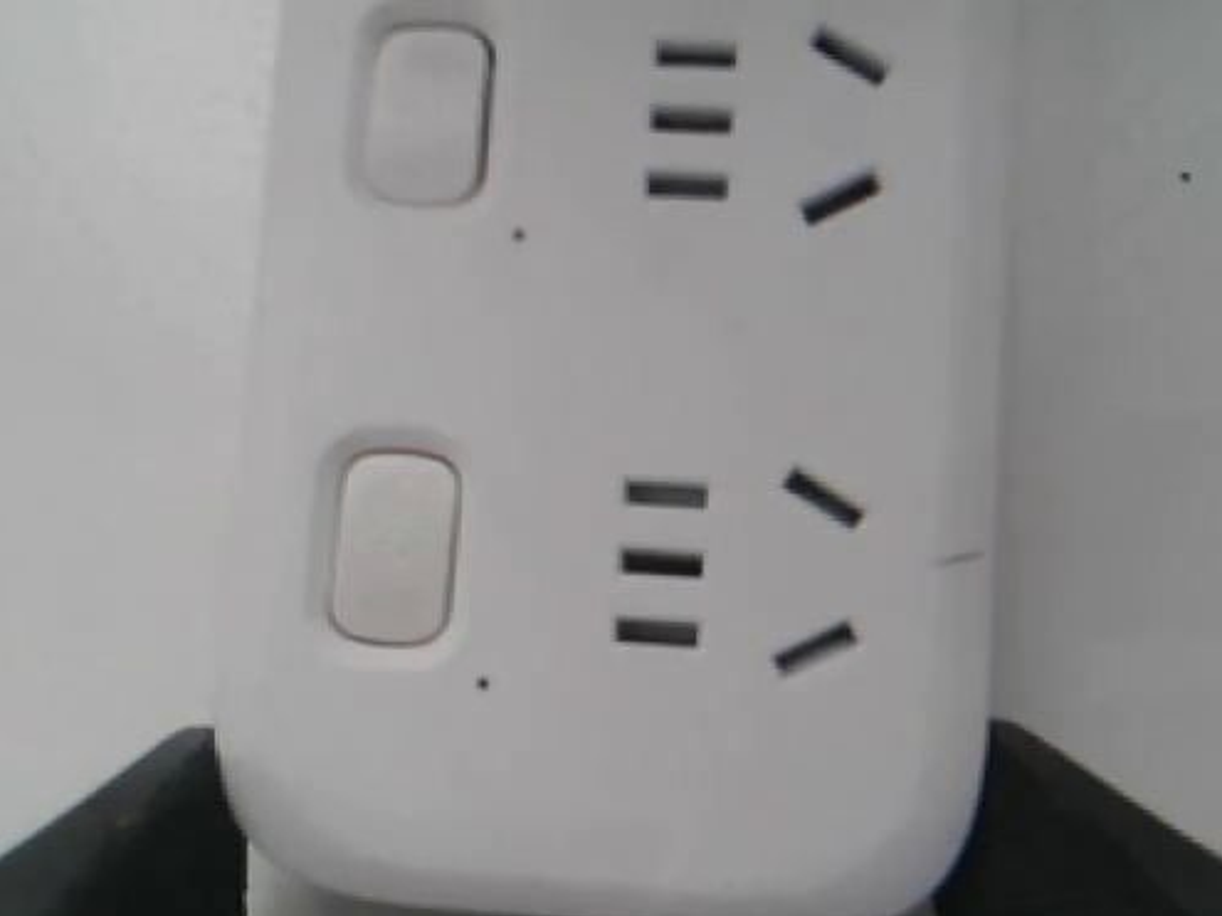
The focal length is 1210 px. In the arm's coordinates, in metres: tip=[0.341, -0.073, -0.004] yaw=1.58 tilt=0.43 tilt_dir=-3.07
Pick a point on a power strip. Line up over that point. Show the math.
Power strip: pixel (591, 744)
Spot straight below the gripper: (602, 861)
Error right in the image: about -0.001 m
Error up in the image: about 0.012 m
Image right, in the arm's axes = (cos(yaw), sin(yaw)) = (cos(1.58), sin(1.58)) = (-0.009, 1.000)
Image up, in the arm's axes = (-sin(yaw), cos(yaw)) = (-1.000, -0.009)
Move = error right * image right + error up * image up = -0.001 * (-0.009, 1.000) + 0.012 * (-1.000, -0.009) = (-0.012, -0.001) m
Target = tip + move = (0.341, -0.073) + (-0.012, -0.001) = (0.329, -0.074) m
Distance to move = sqrt((-0.012)^2 + (-0.001)^2) = 0.012 m
Lined up before the move (within 0.02 m)? 0.012 < 0.02, so yes
